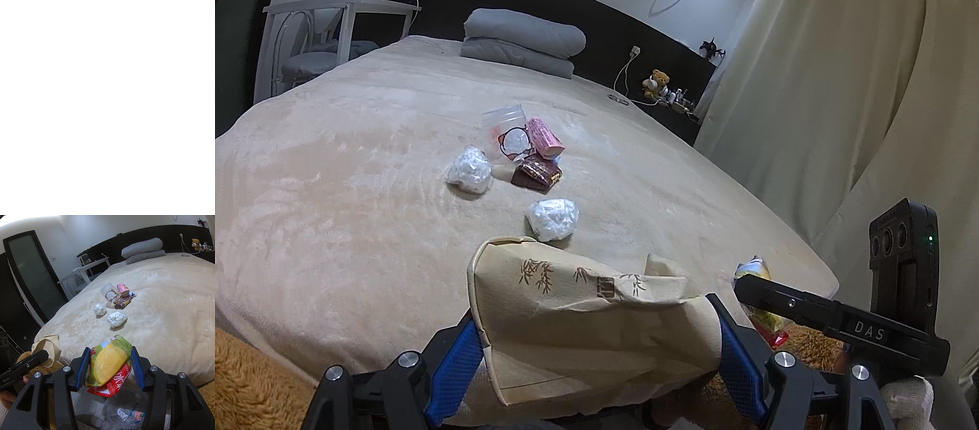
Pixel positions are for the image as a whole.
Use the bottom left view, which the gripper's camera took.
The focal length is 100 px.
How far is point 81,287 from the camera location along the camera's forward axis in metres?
1.642

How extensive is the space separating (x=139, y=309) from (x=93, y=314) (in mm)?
209

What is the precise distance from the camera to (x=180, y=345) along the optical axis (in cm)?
18.5

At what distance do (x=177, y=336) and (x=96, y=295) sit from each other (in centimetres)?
47.7

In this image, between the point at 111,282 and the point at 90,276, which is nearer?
the point at 111,282

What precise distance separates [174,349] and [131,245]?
1.688 meters

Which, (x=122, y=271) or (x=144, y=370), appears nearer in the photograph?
(x=144, y=370)

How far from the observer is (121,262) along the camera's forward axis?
1.723 metres

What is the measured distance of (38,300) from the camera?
1.299 metres

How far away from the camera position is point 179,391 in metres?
0.045

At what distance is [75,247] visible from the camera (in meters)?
1.880

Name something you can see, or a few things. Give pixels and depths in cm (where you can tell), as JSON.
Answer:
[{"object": "clear plastic bag", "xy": [125, 412]}, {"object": "pink carton", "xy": [122, 289], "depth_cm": 38.0}, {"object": "bed", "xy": [177, 317], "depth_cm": 24.0}, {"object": "clear cup", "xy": [109, 294]}, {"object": "brown wrapper", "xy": [121, 302], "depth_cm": 37.2}]

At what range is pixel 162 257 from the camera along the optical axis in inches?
39.83

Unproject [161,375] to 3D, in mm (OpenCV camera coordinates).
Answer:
(41, 41, 62)

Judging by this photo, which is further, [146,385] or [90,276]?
[90,276]

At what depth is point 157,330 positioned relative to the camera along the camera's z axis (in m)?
0.244

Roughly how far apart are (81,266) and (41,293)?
1.244 metres

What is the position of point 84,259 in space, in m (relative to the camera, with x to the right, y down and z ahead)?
(-0.434, -1.189, 1.614)
